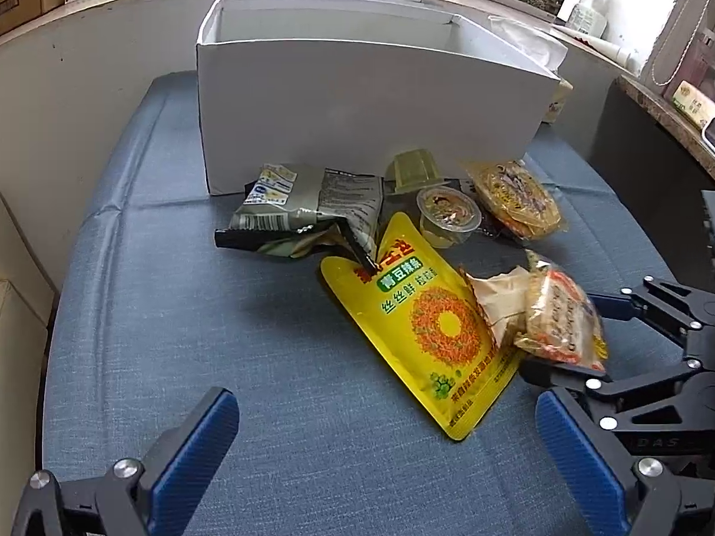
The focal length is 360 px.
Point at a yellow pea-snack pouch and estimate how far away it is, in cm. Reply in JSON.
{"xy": [417, 312], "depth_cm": 19.9}
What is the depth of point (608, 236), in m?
0.334
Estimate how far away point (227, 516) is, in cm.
13.1
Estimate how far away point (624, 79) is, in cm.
54.6
